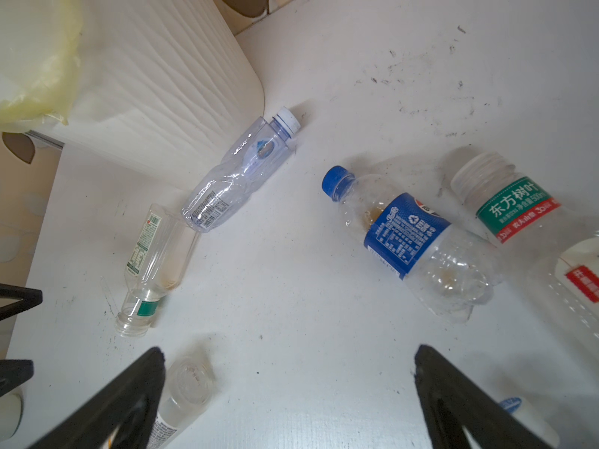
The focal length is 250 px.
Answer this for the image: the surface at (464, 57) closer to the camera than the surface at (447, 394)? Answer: no
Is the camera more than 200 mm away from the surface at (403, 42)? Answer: yes
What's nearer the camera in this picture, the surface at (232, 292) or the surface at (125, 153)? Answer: the surface at (125, 153)
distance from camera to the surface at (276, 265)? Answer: 298 mm
